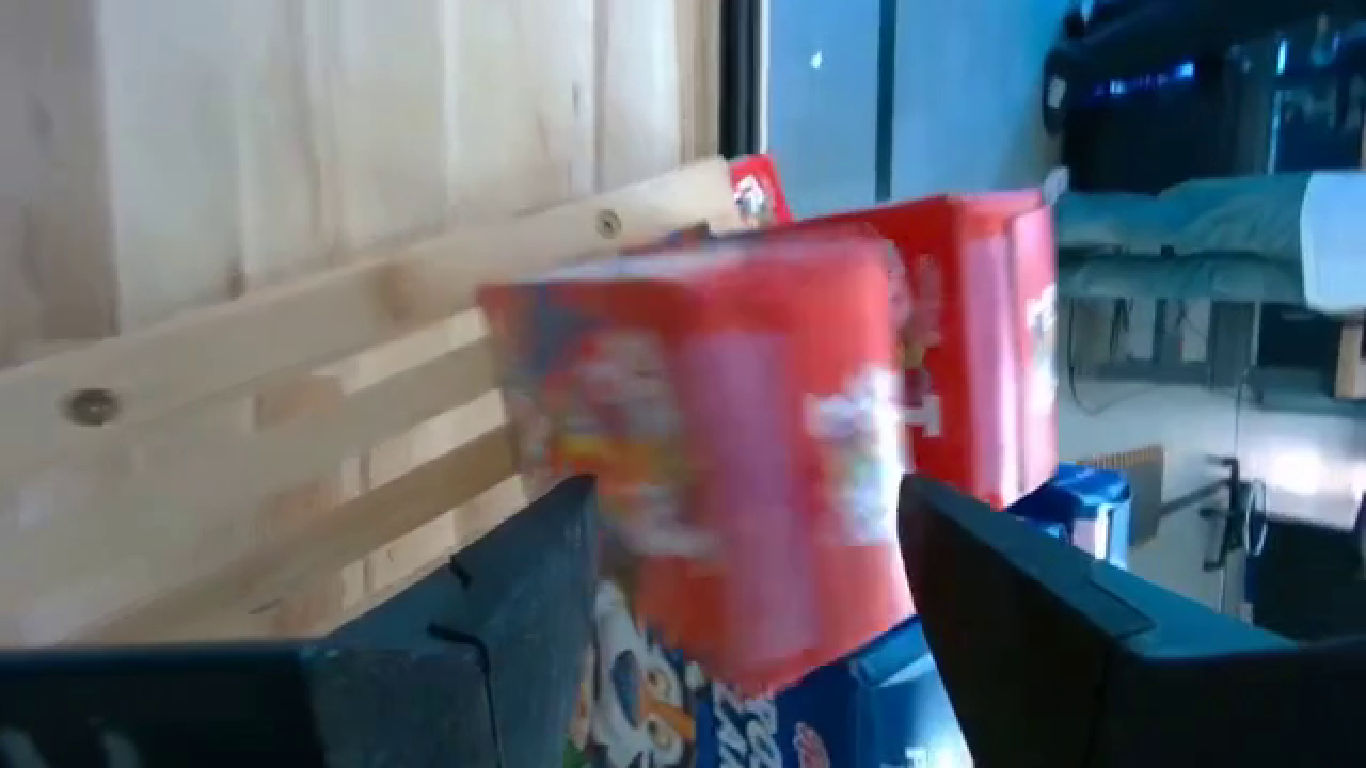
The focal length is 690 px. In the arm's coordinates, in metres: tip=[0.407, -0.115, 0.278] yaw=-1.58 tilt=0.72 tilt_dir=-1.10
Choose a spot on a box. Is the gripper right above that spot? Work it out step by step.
Box: pixel (974, 242)
Where the gripper would land: (747, 497)
Error right in the image ≈ 0.054 m
Error up in the image ≈ 0.045 m
Image right, in the arm's axes = (cos(yaw), sin(yaw)) = (cos(-1.58), sin(-1.58)) = (-0.009, -1.000)
Image up, in the arm's axes = (-sin(yaw), cos(yaw)) = (1.000, -0.009)
Move = error right × image right + error up × image up = 0.054 × (-0.009, -1.000) + 0.045 × (1.000, -0.009) = (0.045, -0.054) m
New position = tip + move = (0.407, -0.115) + (0.045, -0.054) = (0.452, -0.169) m
Length of the move = √(0.045² + (-0.054)²) = 0.070 m
Lined up (within 0.02 m)? 0.070 ≥ 0.02, so no
